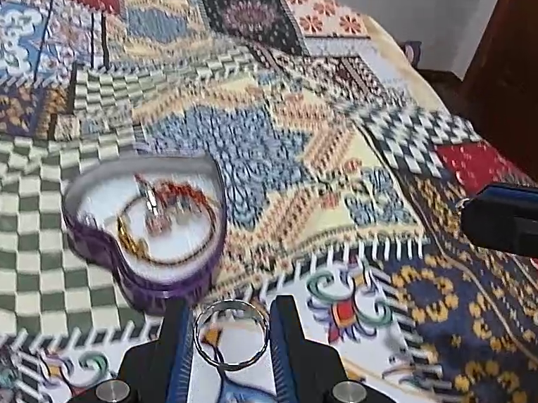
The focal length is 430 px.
Q: The shallow heart-shaped tray at (93, 200) lands on which side, left or right, if the image is flipped side-to-side?
A: right
Q: If you swept your gaze across the photo from one side edge to the other, which edge, right or left, should you start from to reach the shallow heart-shaped tray at (93, 200) as early as possible?
A: left
